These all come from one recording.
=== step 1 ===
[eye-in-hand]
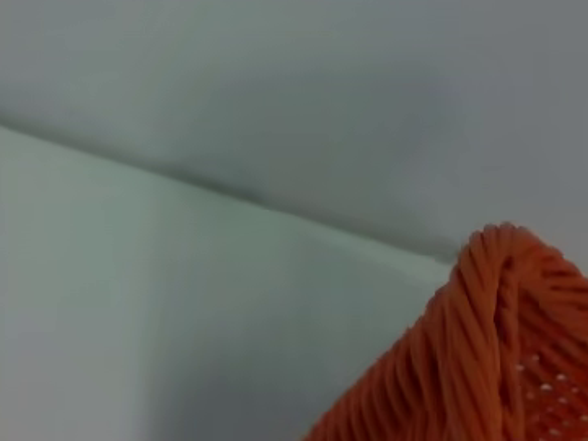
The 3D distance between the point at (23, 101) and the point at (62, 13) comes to 4.8 cm.
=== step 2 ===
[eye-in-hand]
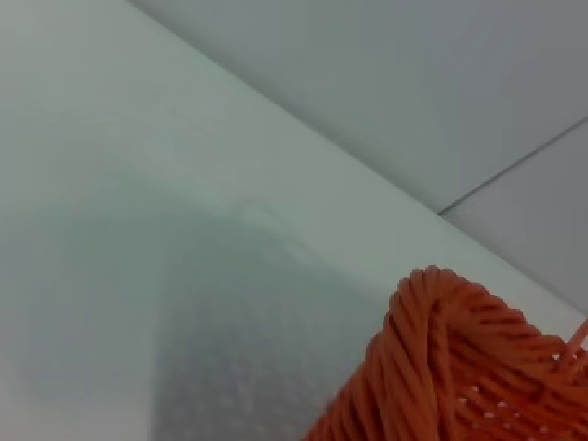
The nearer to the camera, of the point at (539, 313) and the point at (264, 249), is the point at (264, 249).
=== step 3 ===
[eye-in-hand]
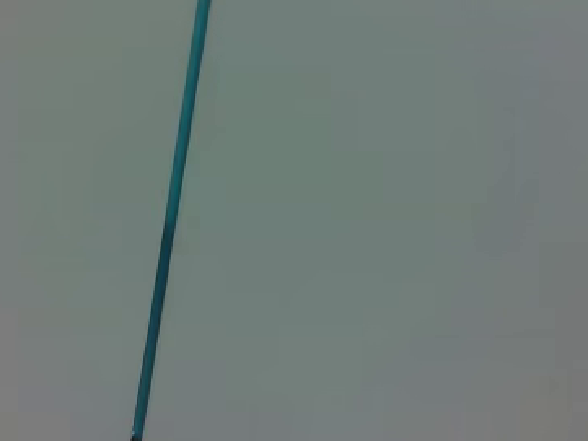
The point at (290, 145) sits 35.0 cm from the camera.
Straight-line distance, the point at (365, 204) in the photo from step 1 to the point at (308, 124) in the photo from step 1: 5.6 cm.
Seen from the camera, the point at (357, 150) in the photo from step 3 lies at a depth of 35.0 cm.
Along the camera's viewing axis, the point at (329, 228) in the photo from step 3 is 35.6 cm out.
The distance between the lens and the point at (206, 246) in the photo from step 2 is 33.5 cm.
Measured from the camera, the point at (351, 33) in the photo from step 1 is 35.3 cm away.
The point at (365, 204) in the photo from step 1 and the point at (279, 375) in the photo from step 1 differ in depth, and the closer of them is the point at (279, 375) in the photo from step 1.
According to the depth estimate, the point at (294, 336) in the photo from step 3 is 36.3 cm from the camera.
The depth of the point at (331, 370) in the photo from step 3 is 36.5 cm.
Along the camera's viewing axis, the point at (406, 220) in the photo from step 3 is 35.5 cm out.
